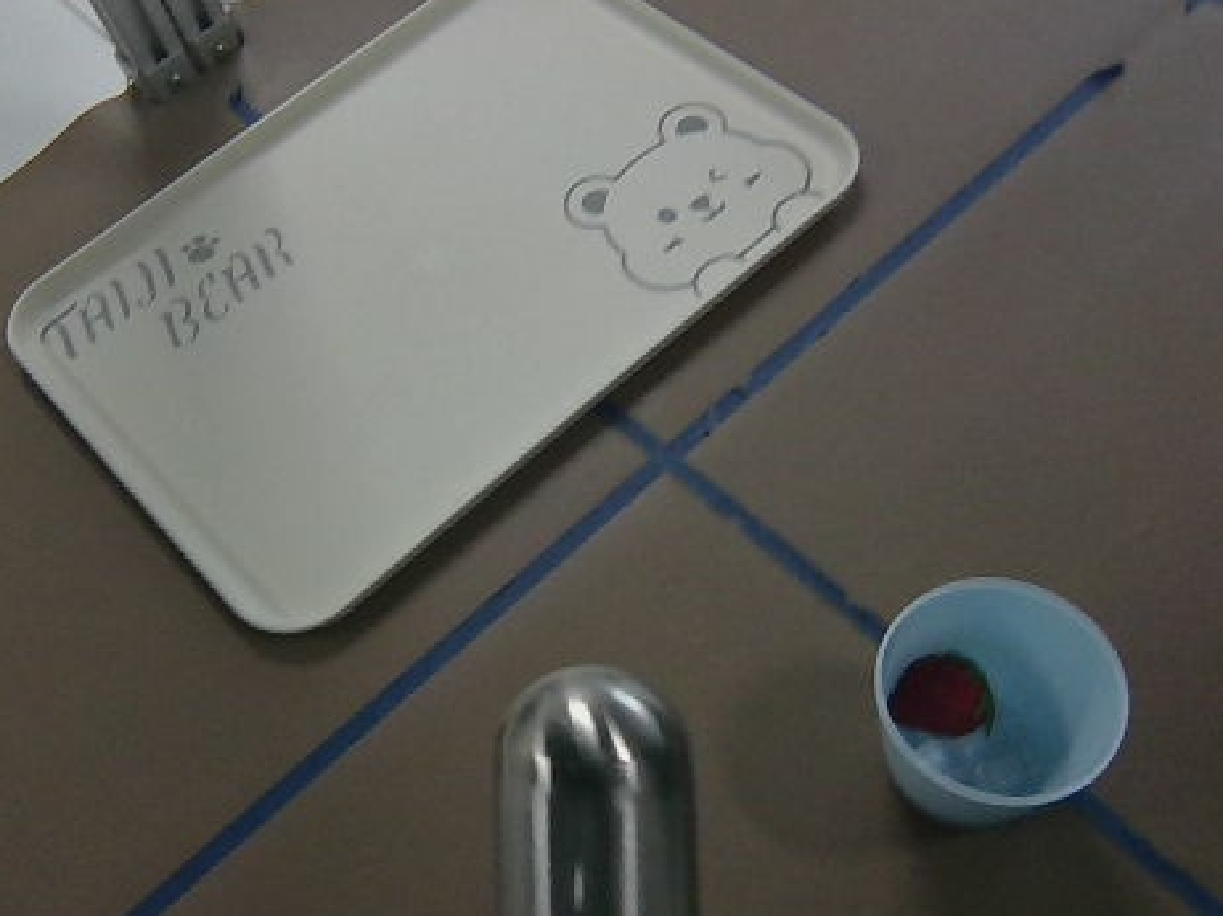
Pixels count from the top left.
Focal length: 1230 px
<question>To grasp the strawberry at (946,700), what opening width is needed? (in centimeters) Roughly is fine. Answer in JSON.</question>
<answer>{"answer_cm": 4}</answer>
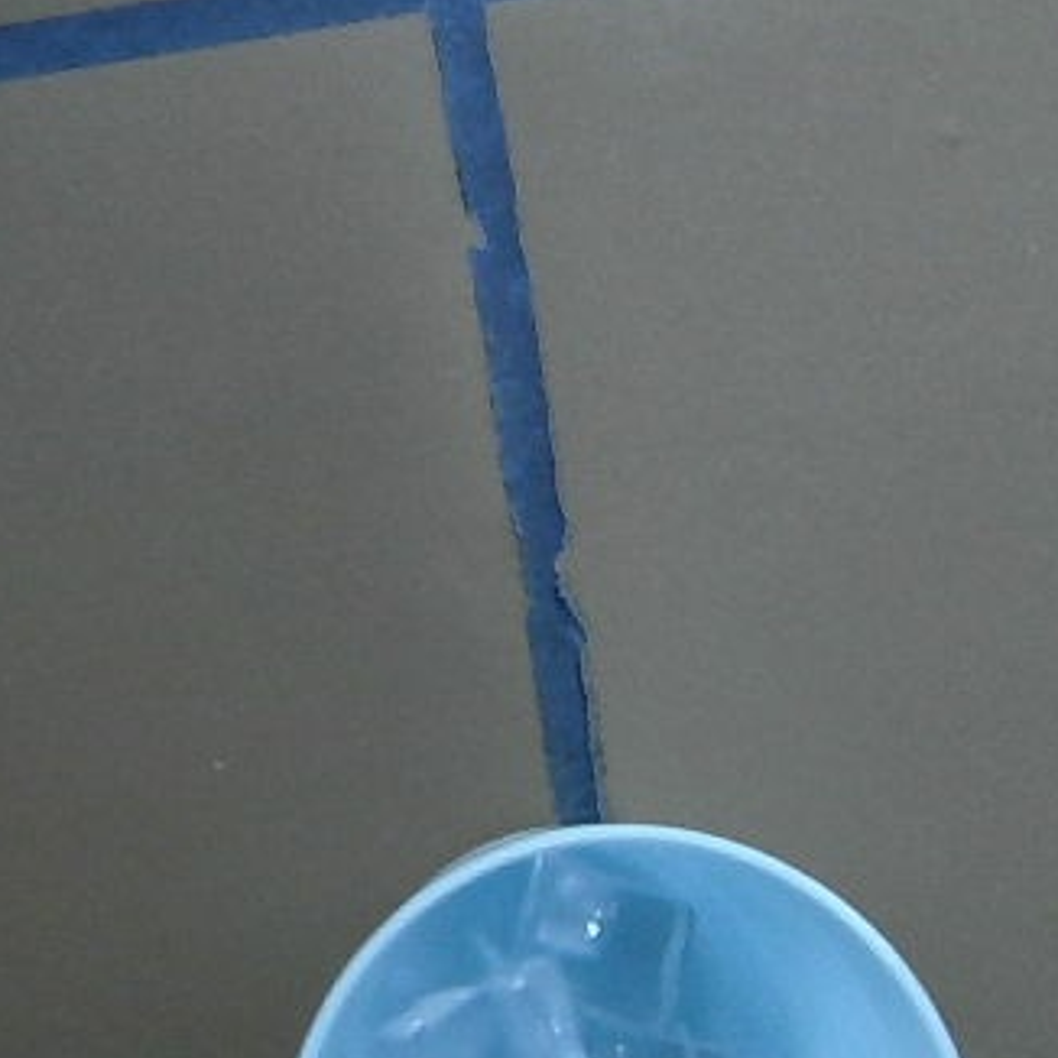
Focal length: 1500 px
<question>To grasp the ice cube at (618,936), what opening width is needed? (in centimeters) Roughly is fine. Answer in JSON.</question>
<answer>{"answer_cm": 3}</answer>
